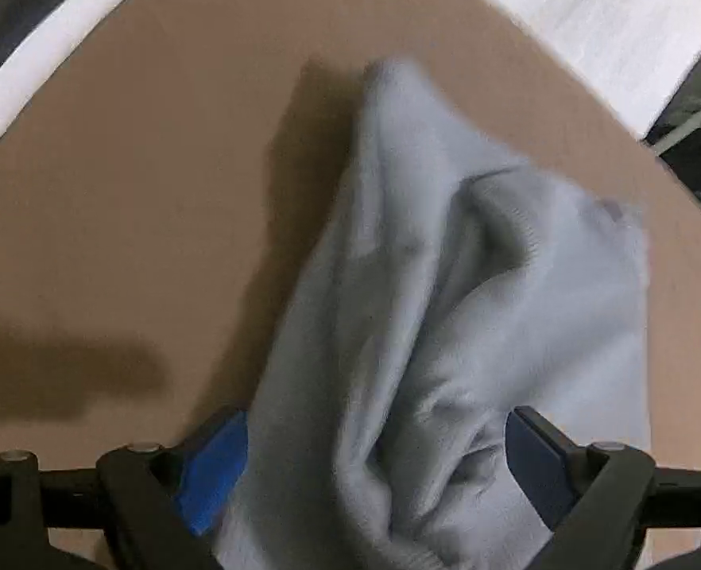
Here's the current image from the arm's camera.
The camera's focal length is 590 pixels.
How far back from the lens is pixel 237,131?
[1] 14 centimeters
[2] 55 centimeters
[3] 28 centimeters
[3] 28 centimeters
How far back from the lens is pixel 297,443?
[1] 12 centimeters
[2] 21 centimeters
[2] 21 centimeters
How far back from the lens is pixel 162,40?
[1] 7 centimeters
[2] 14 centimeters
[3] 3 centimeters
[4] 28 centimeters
[4] 28 centimeters
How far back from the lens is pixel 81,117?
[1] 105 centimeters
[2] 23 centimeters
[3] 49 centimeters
[2] 23 centimeters
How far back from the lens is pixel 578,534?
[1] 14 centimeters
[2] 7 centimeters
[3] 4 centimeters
[2] 7 centimeters
